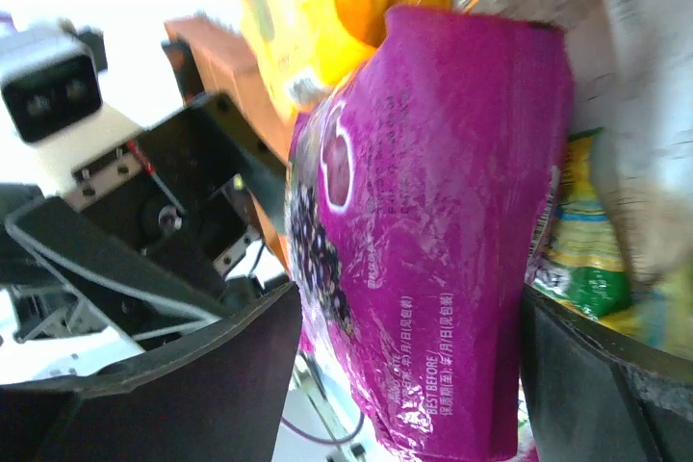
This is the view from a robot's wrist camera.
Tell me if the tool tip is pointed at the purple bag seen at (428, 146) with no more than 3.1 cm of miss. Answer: No
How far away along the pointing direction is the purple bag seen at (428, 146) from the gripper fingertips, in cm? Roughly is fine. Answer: 1 cm
